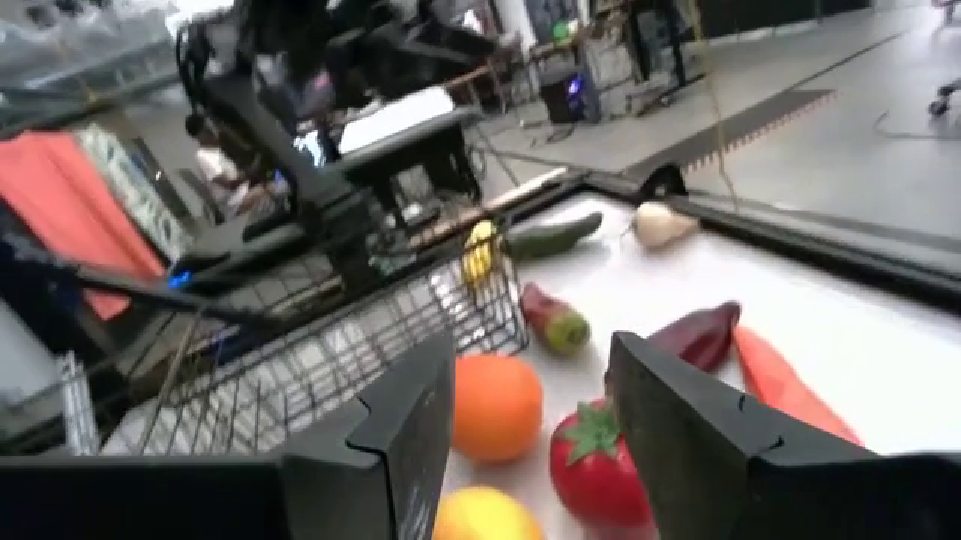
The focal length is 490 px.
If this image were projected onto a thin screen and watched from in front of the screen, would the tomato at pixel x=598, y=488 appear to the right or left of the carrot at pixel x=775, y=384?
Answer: Left.
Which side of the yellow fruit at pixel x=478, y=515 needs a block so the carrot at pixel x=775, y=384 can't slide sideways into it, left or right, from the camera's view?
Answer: Right.
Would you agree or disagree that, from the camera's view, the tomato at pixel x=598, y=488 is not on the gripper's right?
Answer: Disagree.
